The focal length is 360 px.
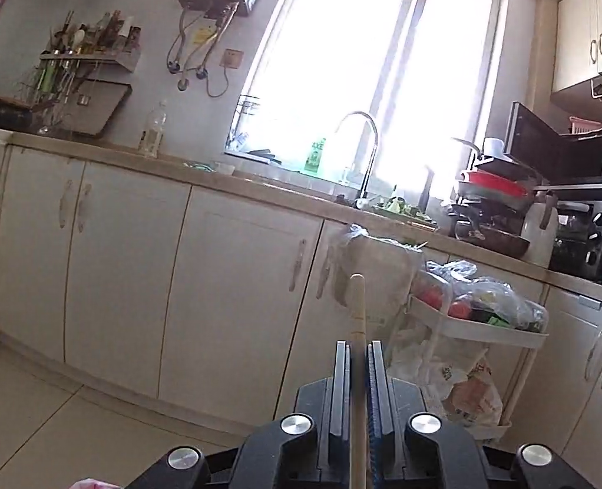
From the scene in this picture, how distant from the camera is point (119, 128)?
56.26 inches

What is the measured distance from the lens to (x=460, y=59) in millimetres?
1552

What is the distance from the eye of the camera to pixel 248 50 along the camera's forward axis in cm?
145.1

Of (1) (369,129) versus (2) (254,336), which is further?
(1) (369,129)

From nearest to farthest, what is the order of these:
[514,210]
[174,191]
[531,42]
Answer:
[174,191], [514,210], [531,42]

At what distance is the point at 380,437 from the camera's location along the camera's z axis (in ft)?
0.241

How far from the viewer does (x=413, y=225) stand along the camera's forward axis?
37.80 inches

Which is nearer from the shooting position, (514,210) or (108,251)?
(108,251)

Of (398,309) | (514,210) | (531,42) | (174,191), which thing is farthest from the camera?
(531,42)

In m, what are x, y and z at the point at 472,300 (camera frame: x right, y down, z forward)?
(0.382, 0.124, 0.740)

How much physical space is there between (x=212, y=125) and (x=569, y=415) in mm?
1663

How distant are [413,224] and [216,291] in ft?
1.921

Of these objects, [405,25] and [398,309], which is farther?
[405,25]

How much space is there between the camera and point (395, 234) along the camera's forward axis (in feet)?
3.132

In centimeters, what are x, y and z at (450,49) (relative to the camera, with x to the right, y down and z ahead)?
(72.8, -101.3, 154.9)

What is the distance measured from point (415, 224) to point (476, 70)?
1.149 m

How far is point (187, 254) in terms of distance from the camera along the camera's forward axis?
38.43 inches

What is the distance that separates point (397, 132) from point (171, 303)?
1214 millimetres

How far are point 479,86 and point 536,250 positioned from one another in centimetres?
96.1

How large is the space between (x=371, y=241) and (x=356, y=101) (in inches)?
38.78

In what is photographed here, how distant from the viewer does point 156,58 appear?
4.662 ft

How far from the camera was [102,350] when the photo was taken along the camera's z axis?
39.66 inches

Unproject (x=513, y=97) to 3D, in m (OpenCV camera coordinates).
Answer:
(1.018, -0.749, 1.462)
